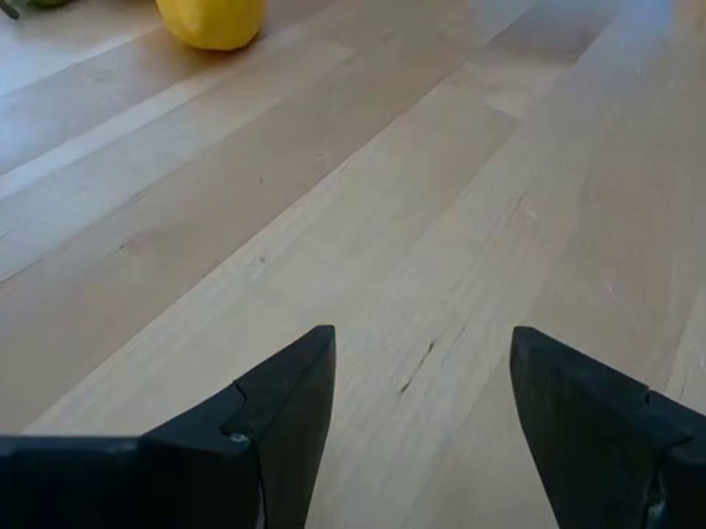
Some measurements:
Input: What is the distance between the spot at pixel (528, 301) and the spot at pixel (252, 481), measured point to point?
A. 0.062m
B. 0.125m
C. 0.252m
D. 0.506m
Output: B. 0.125m
Input: what is distance between the spot at pixel (549, 416) and the spot at pixel (77, 175)
A. 0.321m
B. 0.564m
C. 0.183m
D. 0.991m
Output: C. 0.183m
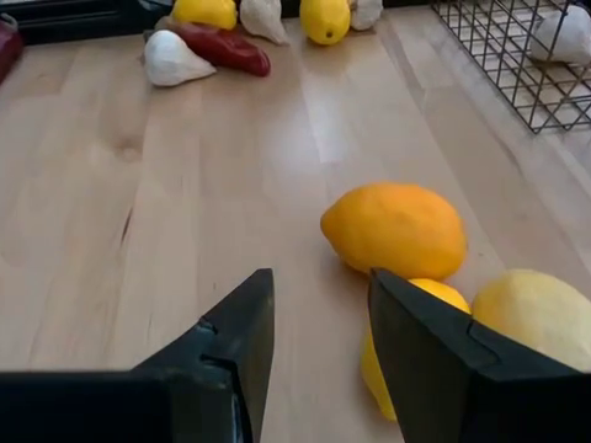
Input: What is the distance between the spot at pixel (329, 298) and the spot at pixel (72, 308), measured point to point?
A. 0.311m
B. 0.154m
Output: B. 0.154m
Input: what is distance between the spot at pixel (144, 118) and the spot at pixel (166, 234)
A. 0.063m
B. 0.301m
C. 0.138m
Output: C. 0.138m
